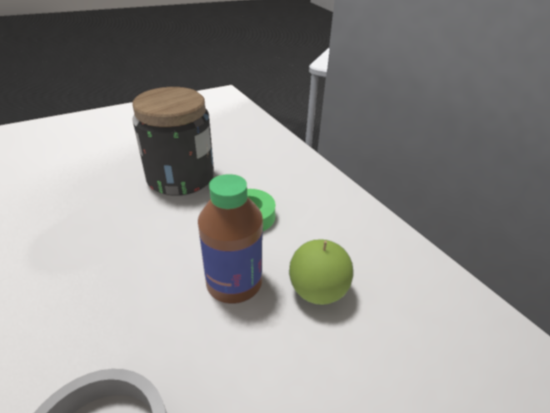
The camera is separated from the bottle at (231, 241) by 29.9 centimeters.
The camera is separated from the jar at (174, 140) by 42.0 centimeters.
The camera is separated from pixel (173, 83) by 244.2 centimeters.
